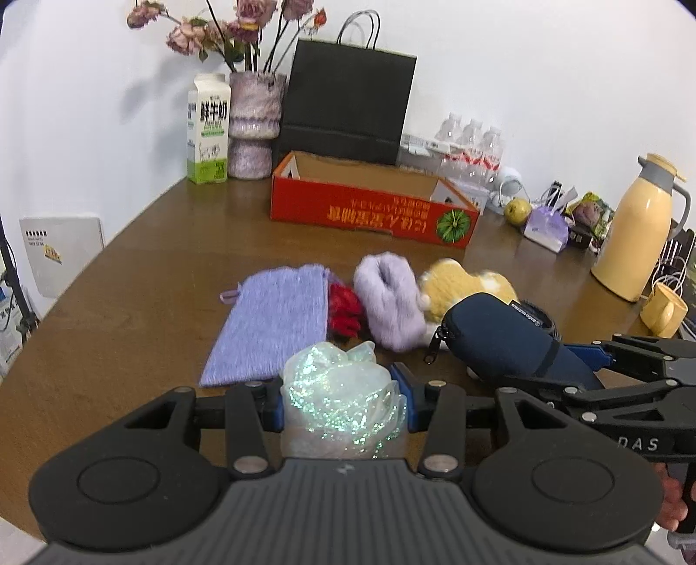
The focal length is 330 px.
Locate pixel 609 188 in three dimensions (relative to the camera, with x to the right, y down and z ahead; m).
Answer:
(0.939, -0.361, 0.830)

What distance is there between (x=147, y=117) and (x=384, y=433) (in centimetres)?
88.3

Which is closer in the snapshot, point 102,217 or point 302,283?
point 302,283

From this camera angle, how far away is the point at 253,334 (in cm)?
23.9

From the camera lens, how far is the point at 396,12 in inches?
21.79

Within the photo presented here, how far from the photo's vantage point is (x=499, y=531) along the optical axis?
0.127ft

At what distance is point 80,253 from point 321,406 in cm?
109.9

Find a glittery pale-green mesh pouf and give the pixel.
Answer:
(344, 400)

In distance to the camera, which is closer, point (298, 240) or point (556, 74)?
point (298, 240)

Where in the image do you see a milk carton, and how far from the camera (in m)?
(209, 131), 0.545 m

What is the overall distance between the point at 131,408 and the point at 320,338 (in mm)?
147

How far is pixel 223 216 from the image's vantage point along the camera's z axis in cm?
46.9

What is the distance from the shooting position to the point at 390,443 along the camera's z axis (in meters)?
0.108

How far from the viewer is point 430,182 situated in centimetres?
66.7

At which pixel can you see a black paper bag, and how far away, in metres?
(348, 100), 0.585 metres

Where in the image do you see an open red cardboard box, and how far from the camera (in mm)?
(370, 209), 471 mm

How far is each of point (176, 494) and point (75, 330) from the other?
282 millimetres

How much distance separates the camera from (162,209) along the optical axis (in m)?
0.468

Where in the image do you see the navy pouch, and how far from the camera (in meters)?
(500, 335), 0.177 meters

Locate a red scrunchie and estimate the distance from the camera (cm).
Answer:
(346, 313), 25.8 cm

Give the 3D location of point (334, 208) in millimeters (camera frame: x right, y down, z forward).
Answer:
(-17, -119, 469)

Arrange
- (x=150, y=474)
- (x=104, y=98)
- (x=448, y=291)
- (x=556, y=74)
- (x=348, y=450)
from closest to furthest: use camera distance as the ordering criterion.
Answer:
1. (x=150, y=474)
2. (x=348, y=450)
3. (x=448, y=291)
4. (x=104, y=98)
5. (x=556, y=74)

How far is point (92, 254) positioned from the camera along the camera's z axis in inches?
31.29
